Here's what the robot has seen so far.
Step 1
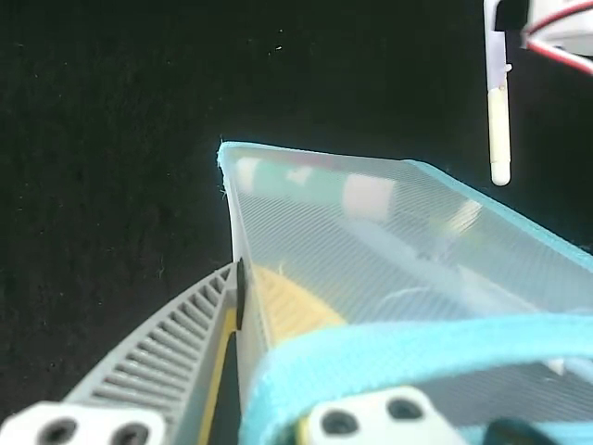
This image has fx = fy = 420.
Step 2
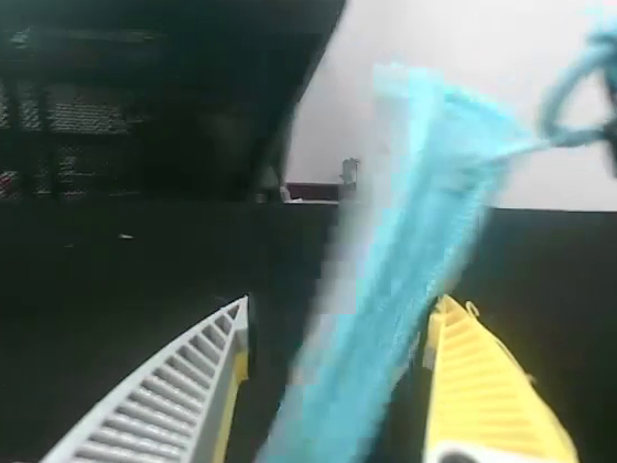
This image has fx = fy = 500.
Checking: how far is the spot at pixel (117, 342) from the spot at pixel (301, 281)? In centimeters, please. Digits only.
16.4
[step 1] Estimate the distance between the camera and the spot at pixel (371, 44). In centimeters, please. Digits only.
26.2
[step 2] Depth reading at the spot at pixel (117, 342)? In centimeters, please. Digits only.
35.9
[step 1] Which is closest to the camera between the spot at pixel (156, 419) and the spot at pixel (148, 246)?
spot at pixel (156, 419)
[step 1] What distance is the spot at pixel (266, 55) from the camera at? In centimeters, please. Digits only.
26.0
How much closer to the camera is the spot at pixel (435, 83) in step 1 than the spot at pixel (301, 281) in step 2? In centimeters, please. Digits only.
19.0
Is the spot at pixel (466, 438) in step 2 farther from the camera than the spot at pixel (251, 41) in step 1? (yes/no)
no
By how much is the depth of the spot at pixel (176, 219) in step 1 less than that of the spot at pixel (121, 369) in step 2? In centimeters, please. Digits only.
8.1
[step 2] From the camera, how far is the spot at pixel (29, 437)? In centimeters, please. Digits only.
28.9
